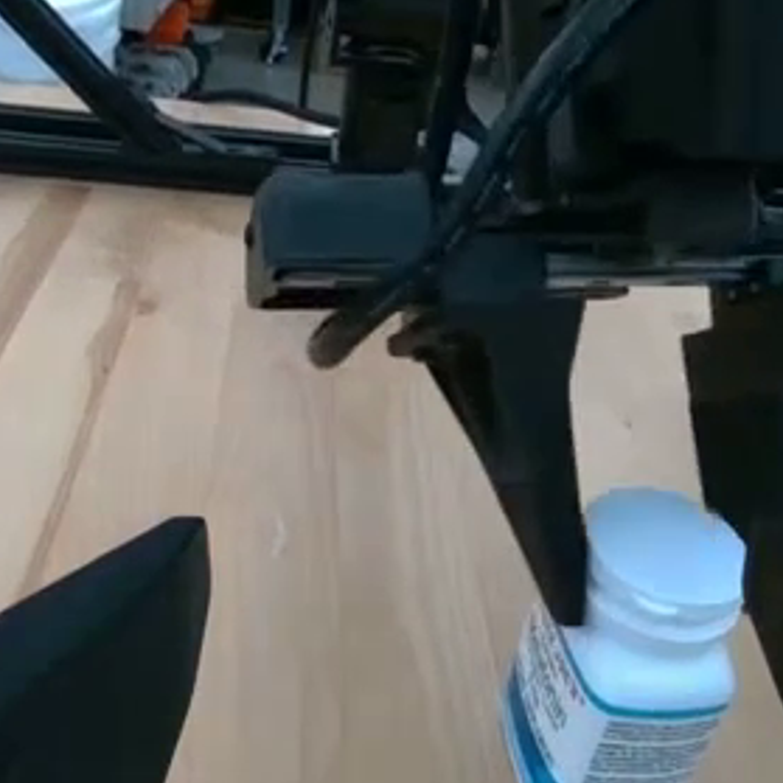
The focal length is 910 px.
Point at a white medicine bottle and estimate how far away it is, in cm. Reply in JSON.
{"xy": [635, 666], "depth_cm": 19.8}
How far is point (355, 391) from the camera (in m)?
0.390
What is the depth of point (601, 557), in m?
0.198
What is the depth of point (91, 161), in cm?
54.0
